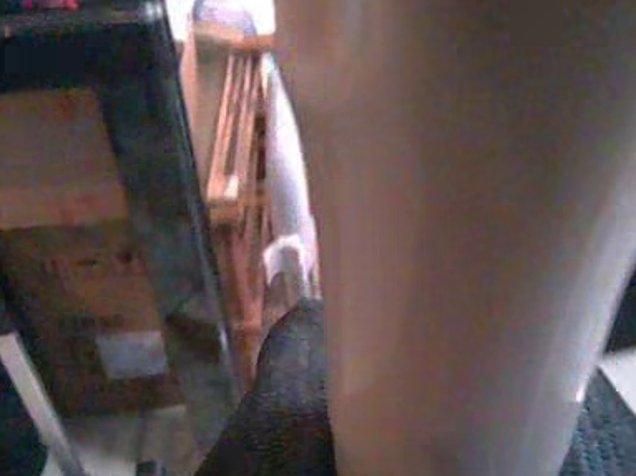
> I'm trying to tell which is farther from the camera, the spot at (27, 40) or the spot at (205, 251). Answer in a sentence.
Of the spot at (27, 40) and the spot at (205, 251), the more remote from the camera is the spot at (205, 251).
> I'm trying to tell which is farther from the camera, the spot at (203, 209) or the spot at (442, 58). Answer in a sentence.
Of the spot at (203, 209) and the spot at (442, 58), the more remote from the camera is the spot at (203, 209).
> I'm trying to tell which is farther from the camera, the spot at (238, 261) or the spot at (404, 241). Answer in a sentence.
Of the spot at (238, 261) and the spot at (404, 241), the more remote from the camera is the spot at (238, 261).
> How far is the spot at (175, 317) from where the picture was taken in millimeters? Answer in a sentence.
The camera is separated from the spot at (175, 317) by 814 millimeters.
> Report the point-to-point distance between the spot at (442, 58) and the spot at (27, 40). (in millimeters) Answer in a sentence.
The 3D distance between the spot at (442, 58) and the spot at (27, 40) comes to 653 millimeters.
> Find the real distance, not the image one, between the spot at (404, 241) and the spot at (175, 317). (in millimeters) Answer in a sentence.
The distance separating the spot at (404, 241) and the spot at (175, 317) is roughly 783 millimeters.
